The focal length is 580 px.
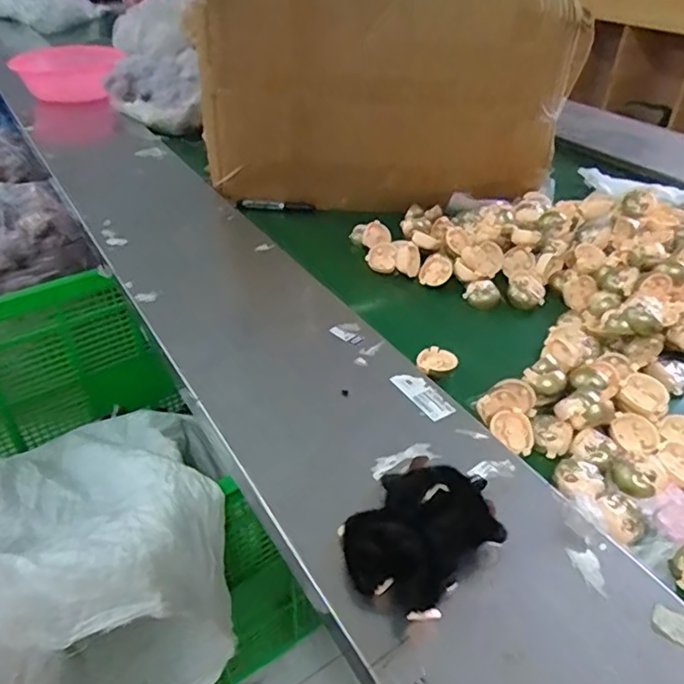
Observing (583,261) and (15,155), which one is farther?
(15,155)

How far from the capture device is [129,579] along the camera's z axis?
62.2cm

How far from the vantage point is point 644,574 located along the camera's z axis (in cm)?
47.2

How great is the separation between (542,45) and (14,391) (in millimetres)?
1153

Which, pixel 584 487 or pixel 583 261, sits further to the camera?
pixel 583 261

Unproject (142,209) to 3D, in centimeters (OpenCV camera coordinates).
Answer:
(-34.0, -22.6, 97.9)

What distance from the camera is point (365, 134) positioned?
1011 mm

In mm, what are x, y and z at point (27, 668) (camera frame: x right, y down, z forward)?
(-313, 325, 573)

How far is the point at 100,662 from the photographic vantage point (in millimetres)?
672

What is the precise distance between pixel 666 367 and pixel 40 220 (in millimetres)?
1263

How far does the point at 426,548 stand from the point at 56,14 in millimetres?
2412

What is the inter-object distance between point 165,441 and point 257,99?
57.9 cm

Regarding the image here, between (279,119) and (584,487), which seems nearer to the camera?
(584,487)

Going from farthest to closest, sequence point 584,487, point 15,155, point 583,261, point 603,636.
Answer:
1. point 15,155
2. point 583,261
3. point 584,487
4. point 603,636

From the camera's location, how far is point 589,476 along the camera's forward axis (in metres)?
0.57

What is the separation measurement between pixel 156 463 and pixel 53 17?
6.623ft

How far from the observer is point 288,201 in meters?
1.05

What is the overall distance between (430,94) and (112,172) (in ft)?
1.94

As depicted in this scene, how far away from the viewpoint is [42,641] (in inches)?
22.85

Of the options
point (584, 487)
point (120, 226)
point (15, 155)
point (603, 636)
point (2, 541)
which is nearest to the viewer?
point (603, 636)

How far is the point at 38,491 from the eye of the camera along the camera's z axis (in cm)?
85.9

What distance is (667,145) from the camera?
133.9 cm

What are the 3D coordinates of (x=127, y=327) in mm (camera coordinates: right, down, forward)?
(-454, -30, 1215)
